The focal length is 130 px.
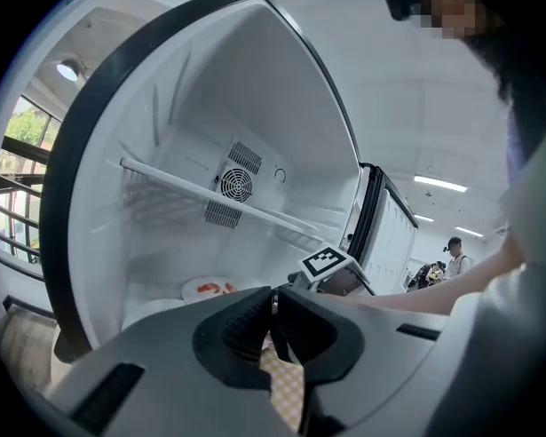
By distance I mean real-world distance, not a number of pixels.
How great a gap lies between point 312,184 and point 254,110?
24.4cm

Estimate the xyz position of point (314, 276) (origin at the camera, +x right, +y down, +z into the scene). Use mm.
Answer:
(54, 75, 160)

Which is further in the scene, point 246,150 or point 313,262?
point 246,150

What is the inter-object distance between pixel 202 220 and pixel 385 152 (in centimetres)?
408.0

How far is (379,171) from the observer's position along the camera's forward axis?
0.27m

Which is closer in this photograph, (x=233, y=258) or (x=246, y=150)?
(x=246, y=150)

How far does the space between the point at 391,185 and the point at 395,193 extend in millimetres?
37

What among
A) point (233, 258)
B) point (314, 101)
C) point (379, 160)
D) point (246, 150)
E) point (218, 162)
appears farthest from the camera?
point (379, 160)

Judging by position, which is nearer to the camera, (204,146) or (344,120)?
(344,120)

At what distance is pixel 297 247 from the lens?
0.36 metres

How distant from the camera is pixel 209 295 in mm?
246

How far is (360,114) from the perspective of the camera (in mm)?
2048

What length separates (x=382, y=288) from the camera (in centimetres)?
34.4

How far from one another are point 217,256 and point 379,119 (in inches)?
137.85

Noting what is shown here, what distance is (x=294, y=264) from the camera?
1.156ft

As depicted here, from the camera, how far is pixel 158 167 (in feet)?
0.60

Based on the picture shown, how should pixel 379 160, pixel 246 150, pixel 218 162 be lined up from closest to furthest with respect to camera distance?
pixel 218 162 < pixel 246 150 < pixel 379 160

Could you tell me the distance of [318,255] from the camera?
0.645ft

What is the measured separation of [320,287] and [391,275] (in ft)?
1.40

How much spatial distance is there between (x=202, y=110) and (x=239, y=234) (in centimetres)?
29.6

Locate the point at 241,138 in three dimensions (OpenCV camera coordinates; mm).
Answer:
(-73, -188, 283)

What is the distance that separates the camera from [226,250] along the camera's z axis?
331 mm

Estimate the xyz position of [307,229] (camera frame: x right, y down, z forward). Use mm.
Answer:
(63, 20, 237)
